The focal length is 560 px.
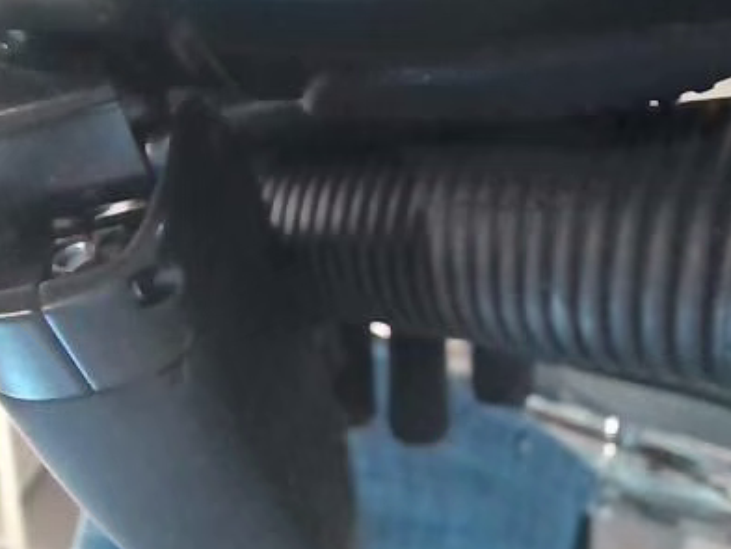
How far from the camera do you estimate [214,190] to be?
64 millimetres

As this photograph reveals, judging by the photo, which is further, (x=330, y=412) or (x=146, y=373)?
(x=330, y=412)

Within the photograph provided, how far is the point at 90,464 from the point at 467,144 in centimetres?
5.8

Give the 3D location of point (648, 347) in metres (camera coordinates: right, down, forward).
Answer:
(0.030, 0.008, 0.061)

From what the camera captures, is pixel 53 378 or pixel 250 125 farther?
pixel 250 125

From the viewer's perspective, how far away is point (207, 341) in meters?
0.060

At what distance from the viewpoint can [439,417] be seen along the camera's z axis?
0.433 ft

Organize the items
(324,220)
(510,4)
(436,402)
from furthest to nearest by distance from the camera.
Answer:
1. (436,402)
2. (324,220)
3. (510,4)

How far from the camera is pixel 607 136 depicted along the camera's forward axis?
6.3 cm

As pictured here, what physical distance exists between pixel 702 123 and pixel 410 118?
0.030 meters

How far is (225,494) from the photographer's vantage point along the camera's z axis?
6.9cm

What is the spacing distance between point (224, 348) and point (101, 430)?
0.65 inches

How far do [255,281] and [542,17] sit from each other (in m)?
0.041

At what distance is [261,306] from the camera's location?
0.229 ft

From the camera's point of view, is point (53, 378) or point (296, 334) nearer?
point (53, 378)

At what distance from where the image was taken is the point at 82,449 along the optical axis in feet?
0.203

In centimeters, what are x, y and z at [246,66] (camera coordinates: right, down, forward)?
(-1.2, -2.0, 5.8)

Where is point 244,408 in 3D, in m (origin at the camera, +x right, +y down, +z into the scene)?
(-0.015, 0.016, 0.066)

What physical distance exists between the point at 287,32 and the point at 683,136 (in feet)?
0.134

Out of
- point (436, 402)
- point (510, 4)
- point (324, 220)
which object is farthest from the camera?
point (436, 402)

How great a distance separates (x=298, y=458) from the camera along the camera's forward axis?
76 mm

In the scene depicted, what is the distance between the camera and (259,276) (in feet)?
0.232

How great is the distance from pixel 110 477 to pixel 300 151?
4.8cm
